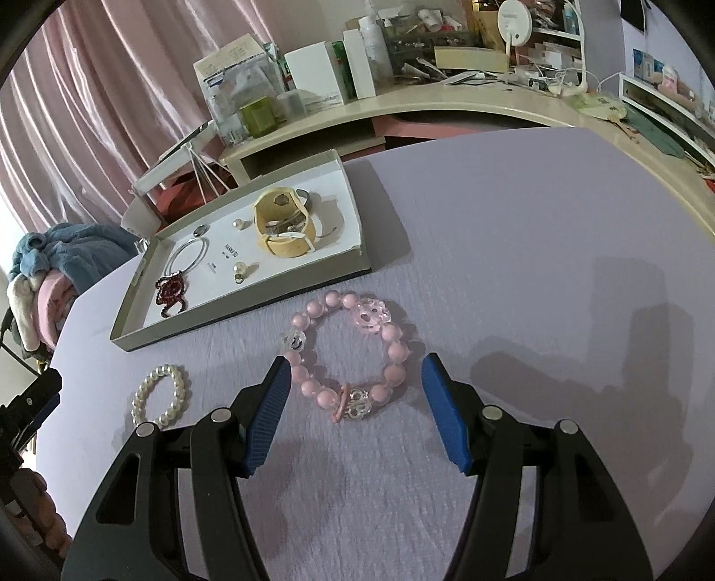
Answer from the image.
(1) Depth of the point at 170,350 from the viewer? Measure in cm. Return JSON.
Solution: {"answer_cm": 21.4}
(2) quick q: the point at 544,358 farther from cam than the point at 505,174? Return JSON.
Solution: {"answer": false}
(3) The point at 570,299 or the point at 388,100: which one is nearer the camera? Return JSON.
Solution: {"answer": "point at 570,299"}
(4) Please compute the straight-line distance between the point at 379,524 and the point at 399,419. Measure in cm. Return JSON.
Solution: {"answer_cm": 6.1}
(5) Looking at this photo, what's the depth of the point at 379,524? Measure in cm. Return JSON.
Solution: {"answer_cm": 10.2}
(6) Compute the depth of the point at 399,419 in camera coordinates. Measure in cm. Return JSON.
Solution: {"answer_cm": 13.6}
